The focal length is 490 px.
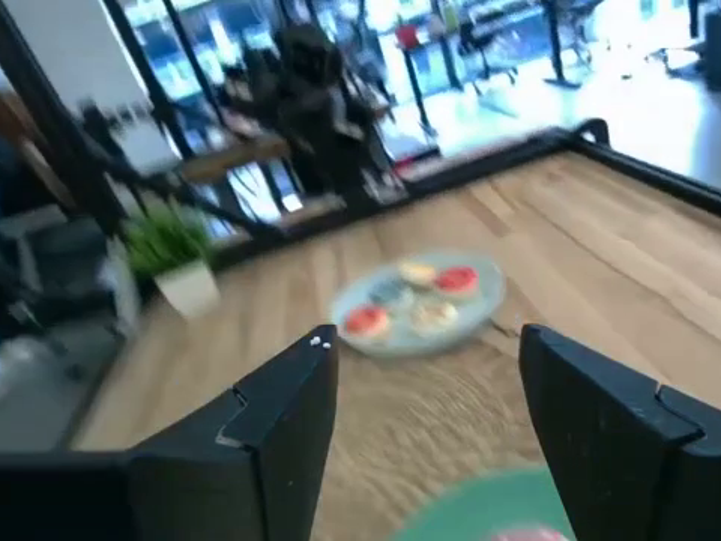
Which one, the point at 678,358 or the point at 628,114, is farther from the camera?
the point at 628,114

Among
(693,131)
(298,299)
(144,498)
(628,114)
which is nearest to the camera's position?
(144,498)

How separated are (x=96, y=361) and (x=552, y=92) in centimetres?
421.5

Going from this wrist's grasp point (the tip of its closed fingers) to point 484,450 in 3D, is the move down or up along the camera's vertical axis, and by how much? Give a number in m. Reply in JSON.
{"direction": "down", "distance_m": 0.111}

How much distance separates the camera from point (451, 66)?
4033 millimetres

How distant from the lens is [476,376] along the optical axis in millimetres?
413

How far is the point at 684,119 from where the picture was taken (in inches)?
108.22

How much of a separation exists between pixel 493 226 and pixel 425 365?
0.274 meters

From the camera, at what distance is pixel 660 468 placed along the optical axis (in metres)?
0.059

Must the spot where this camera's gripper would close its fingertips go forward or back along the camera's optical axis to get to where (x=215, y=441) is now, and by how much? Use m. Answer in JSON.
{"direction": "back", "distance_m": 0.047}

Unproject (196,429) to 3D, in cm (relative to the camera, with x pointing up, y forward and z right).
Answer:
(-2.0, 6.4, -2.1)

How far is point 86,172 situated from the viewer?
2.331 ft

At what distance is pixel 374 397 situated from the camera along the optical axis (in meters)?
0.432

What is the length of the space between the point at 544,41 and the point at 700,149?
2133mm

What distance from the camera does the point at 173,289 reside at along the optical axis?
67.7 centimetres

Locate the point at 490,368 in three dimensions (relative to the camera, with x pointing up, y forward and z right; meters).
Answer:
(-0.084, 0.415, 0.112)

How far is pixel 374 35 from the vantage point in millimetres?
3873

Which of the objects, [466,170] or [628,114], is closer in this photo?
[466,170]

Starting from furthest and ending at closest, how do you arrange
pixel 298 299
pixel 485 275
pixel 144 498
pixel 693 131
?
pixel 693 131 > pixel 298 299 > pixel 485 275 > pixel 144 498

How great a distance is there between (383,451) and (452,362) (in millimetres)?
106

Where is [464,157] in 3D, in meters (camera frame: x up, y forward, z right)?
(0.206, 0.880, 0.190)

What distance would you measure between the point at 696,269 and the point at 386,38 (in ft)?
12.855

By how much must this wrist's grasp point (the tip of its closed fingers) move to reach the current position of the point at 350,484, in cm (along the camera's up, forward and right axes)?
(-13.9, 25.1, -2.4)

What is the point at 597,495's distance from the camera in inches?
2.93

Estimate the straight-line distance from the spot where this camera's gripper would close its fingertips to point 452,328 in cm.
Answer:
35.4

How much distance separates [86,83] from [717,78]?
3.586 m
